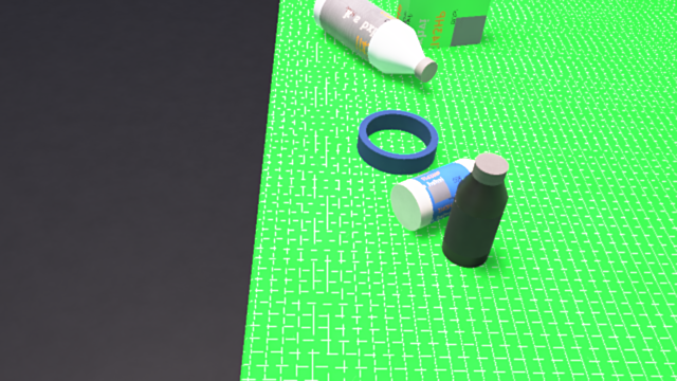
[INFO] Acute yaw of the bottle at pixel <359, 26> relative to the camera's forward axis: 42°
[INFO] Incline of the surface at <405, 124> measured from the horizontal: 90°
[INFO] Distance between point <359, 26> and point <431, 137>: 8.3in
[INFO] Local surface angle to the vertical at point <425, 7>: 0°
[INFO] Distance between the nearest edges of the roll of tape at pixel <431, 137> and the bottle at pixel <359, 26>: 2.8in
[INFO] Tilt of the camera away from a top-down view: 48°
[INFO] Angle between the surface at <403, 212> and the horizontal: 90°
